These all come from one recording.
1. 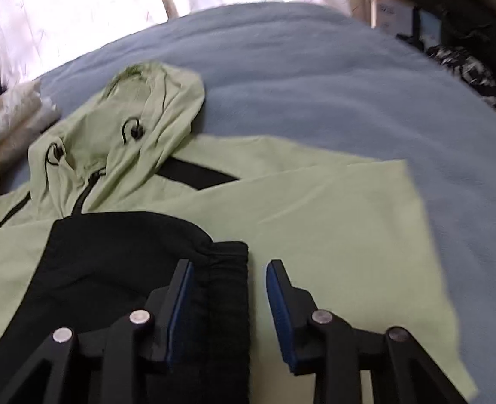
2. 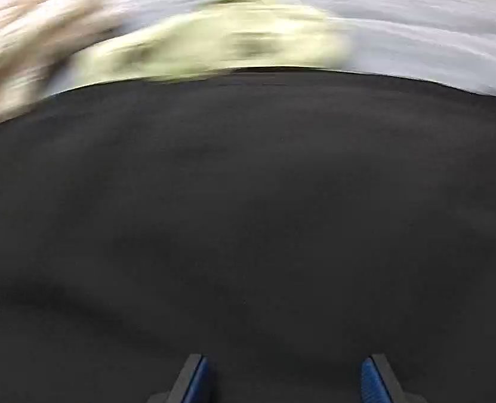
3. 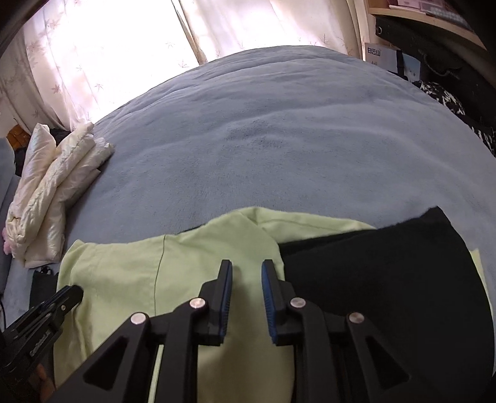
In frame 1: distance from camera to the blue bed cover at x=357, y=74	328 millimeters
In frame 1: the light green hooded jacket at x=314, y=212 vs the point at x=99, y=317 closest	the point at x=99, y=317
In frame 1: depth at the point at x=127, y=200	221 millimeters
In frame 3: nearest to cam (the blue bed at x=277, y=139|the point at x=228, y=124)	the blue bed at x=277, y=139
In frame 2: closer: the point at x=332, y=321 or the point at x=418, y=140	the point at x=332, y=321
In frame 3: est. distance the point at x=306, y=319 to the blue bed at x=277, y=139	197 millimeters
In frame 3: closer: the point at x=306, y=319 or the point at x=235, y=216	the point at x=306, y=319
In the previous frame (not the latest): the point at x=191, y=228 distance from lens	161 millimeters
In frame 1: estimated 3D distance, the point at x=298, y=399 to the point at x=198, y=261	105 millimeters
